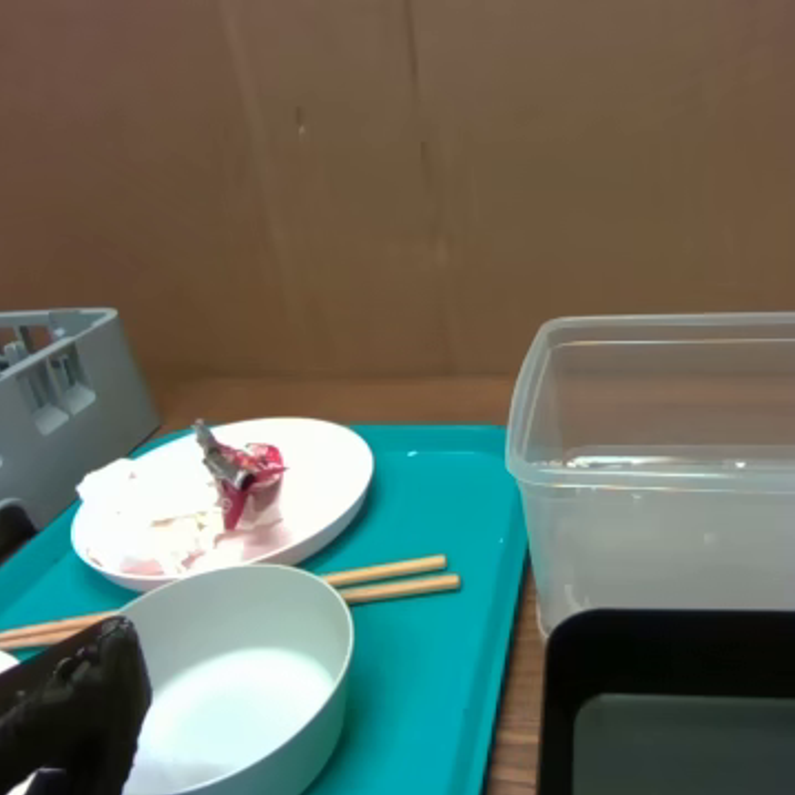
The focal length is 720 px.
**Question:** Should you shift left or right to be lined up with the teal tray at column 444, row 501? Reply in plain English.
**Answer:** Easy: left.

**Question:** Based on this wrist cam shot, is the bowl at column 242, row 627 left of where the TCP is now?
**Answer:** yes

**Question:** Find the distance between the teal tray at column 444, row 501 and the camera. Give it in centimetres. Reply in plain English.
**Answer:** The depth is 46.0 cm.

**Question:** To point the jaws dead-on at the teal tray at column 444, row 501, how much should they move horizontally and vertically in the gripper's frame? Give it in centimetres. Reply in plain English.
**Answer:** In gripper coordinates, pointing the fingers straight at the teal tray at column 444, row 501 calls for a shift of 2.9 cm to the left and 18.1 cm down.

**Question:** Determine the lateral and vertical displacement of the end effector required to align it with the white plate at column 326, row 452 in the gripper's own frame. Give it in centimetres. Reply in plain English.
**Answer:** You'd move 11.2 cm to the left and 17.1 cm down.

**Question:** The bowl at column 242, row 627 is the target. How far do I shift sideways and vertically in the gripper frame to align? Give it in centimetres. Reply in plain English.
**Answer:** The sideways and vertical offset from the gripper's axis to the bowl at column 242, row 627 is 11.7 cm to the left and 17.1 cm down.

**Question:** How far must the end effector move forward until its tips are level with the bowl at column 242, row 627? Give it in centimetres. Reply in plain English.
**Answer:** About 19.2 cm.

